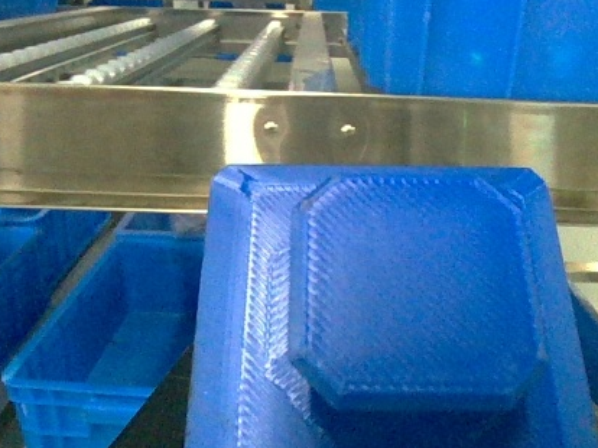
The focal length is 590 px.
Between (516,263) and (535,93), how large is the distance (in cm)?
40.7

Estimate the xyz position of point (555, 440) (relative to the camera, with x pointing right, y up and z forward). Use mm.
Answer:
(27, -23, 61)

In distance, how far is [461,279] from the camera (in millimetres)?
61

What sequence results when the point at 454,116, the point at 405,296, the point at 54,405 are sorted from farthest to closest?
the point at 54,405, the point at 454,116, the point at 405,296

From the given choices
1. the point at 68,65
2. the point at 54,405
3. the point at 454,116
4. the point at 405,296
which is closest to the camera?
the point at 405,296

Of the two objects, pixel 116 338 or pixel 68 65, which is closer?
pixel 68 65

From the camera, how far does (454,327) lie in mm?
59

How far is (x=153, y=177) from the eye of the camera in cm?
45.3

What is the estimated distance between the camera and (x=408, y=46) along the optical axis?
1.360 feet

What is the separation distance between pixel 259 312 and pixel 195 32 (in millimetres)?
1085

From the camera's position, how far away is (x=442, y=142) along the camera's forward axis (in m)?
0.429

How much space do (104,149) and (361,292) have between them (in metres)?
0.418

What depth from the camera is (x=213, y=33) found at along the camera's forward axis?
120.3 centimetres

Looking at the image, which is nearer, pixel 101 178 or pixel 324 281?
pixel 324 281

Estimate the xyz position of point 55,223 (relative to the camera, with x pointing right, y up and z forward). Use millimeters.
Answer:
(-498, 2, 1208)

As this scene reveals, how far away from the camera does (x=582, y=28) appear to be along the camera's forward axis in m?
0.404

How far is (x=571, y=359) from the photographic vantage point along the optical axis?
6.4cm

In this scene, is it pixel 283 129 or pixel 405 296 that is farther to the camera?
pixel 283 129

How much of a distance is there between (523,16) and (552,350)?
393mm

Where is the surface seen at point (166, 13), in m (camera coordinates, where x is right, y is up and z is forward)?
(-0.286, 0.456, 1.259)

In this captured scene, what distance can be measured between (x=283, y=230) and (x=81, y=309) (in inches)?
36.20

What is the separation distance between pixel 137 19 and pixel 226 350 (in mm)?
1297

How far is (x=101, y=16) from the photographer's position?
3.997 feet
